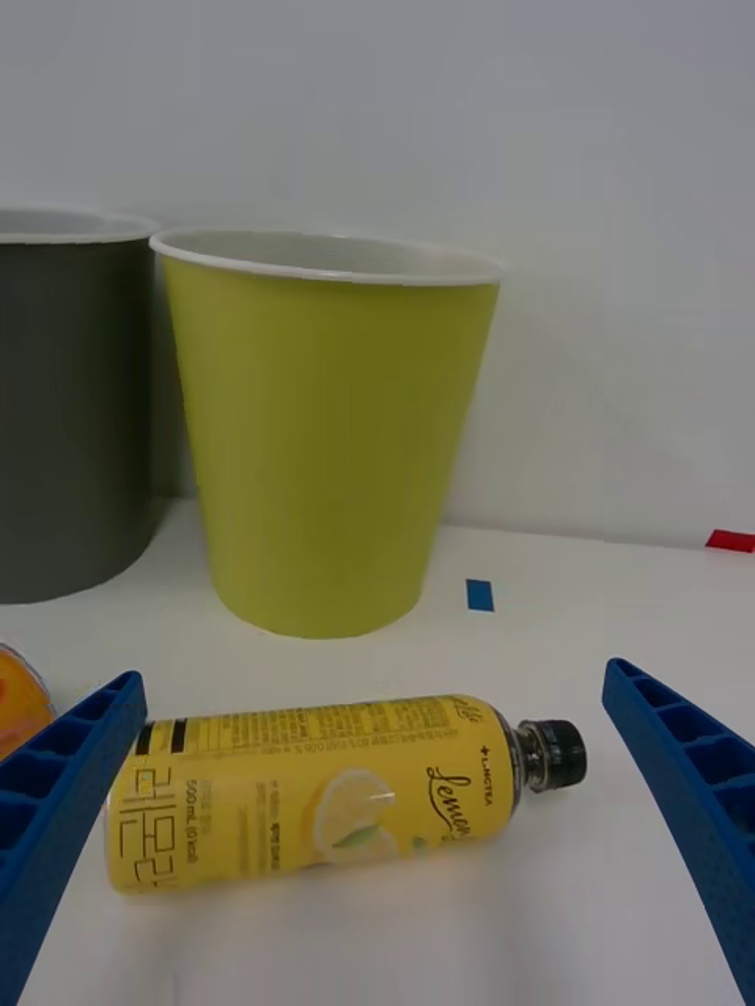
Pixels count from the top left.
Would a robot that picked up the gray bin @ (x=74, y=312) and carried it to the bottle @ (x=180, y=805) need to move it farther from the camera or closer to the camera?
Answer: Closer.
The bottle doesn't move. Which direction in the frame, up or down, does the gray bin @ (x=74, y=312) have to travel to reach it?
Answer: Down.
State which way the bottle must move sideways for it to be horizontally centred in the photo.
Answer: Right.
